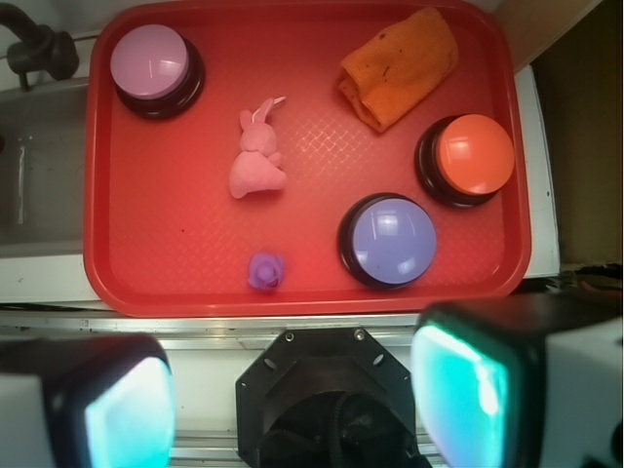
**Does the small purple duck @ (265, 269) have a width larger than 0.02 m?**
Yes.

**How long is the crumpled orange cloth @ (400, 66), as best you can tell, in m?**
Approximately 0.107 m.

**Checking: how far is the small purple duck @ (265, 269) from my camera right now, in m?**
I'd estimate 0.266 m.

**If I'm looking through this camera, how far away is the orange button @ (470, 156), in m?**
Maybe 0.263 m.

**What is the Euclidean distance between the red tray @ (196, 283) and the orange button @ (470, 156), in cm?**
Roughly 25.9 cm in a straight line.

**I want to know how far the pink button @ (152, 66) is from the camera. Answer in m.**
Somewhere near 0.266 m.

